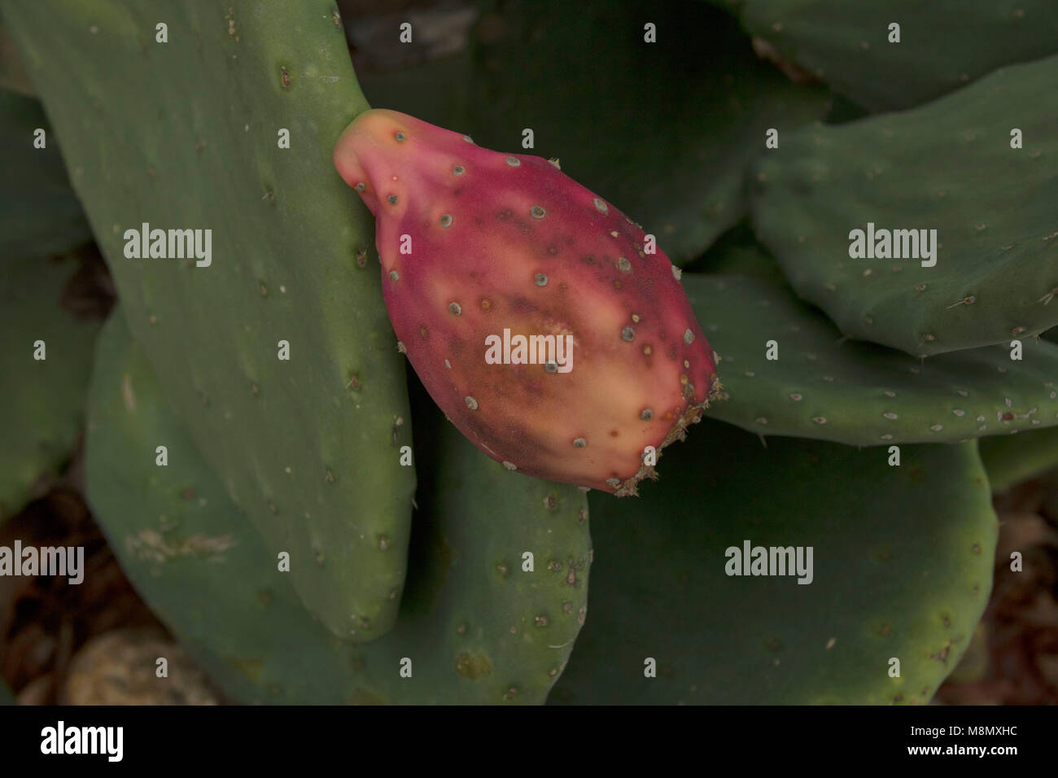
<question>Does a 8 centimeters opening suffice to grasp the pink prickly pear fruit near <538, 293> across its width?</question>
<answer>yes</answer>
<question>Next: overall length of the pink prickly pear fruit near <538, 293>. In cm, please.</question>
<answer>7 centimeters</answer>
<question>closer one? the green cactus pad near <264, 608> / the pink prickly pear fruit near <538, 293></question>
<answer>the pink prickly pear fruit</answer>
